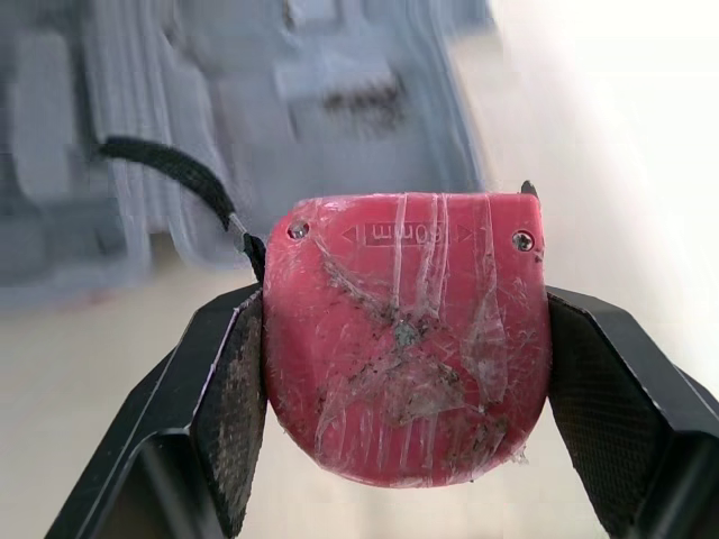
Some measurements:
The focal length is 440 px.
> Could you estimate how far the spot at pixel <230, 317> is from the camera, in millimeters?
77 mm
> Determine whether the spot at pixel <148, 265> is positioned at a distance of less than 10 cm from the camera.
nope
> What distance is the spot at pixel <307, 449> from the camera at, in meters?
0.083 m
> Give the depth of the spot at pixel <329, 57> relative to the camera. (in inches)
7.2 in
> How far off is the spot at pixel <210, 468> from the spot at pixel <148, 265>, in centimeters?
10.9 cm
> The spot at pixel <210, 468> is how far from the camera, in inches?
2.4 in
